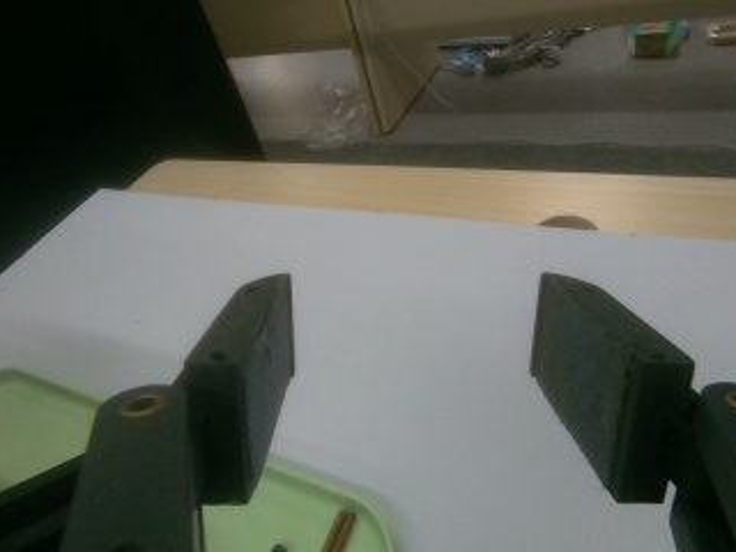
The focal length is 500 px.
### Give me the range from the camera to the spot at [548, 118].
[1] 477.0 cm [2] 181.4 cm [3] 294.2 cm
[2] 181.4 cm

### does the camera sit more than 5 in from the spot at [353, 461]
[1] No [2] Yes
[2] Yes

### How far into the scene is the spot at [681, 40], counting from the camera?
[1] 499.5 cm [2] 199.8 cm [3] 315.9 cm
[2] 199.8 cm

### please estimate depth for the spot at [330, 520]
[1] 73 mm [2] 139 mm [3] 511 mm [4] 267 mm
[4] 267 mm

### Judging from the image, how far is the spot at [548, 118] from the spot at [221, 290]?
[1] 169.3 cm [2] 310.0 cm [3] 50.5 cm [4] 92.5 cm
[1] 169.3 cm

